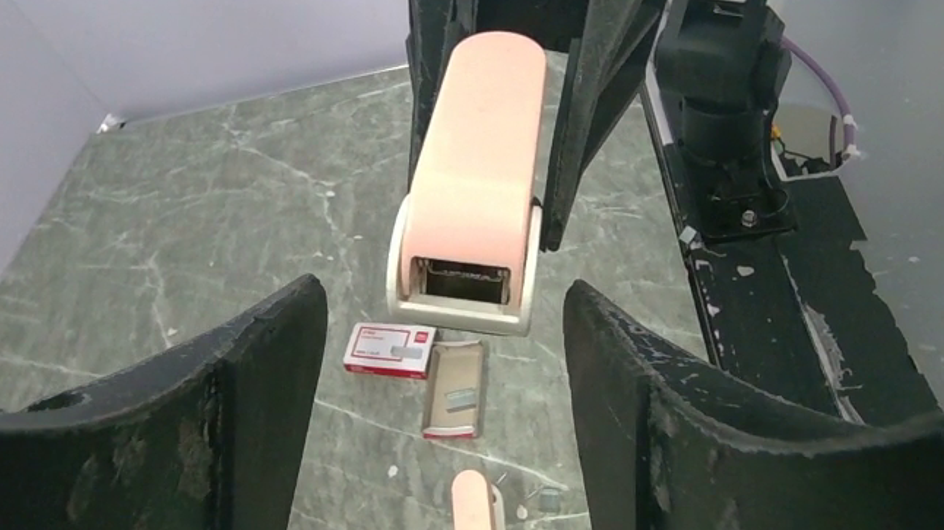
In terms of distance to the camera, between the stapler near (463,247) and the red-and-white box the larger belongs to the red-and-white box.
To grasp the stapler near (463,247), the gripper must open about 2 centimetres.
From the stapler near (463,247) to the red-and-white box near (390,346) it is 39 centimetres.
